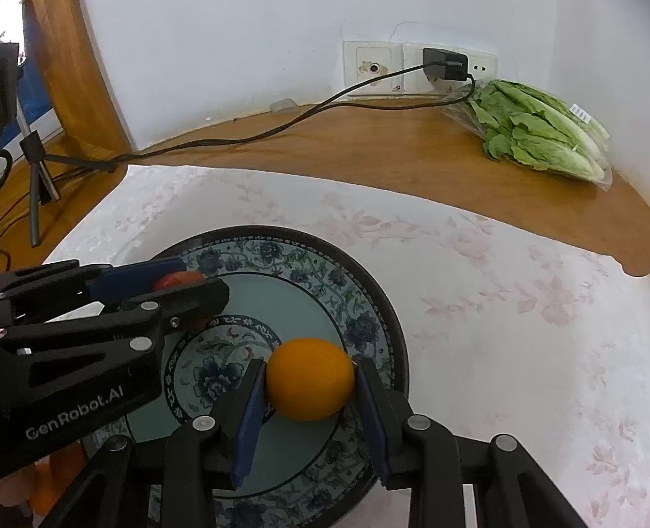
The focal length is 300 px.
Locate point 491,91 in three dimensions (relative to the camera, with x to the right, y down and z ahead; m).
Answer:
(0.203, -0.216, 0.280)

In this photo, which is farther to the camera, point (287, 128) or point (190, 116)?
point (190, 116)

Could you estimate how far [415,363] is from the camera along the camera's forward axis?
136 millimetres

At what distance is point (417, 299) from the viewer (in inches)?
6.31

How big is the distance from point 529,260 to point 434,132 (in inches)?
8.14

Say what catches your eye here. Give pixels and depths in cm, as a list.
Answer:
- orange (310,385): 9.9 cm

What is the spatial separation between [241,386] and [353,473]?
5.6cm

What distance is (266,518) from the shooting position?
3.31 inches

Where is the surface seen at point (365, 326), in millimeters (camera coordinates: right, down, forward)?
(20, 30, 140)

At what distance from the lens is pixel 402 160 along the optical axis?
270mm

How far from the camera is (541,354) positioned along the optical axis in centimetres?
12.8

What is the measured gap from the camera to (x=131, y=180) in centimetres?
29.1

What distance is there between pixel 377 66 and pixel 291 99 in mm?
135

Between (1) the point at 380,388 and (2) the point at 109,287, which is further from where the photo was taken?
(2) the point at 109,287

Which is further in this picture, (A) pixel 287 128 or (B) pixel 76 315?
(A) pixel 287 128

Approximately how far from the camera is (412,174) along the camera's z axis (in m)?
0.25

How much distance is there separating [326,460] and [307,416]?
25 millimetres

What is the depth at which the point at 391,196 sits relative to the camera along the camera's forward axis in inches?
8.71
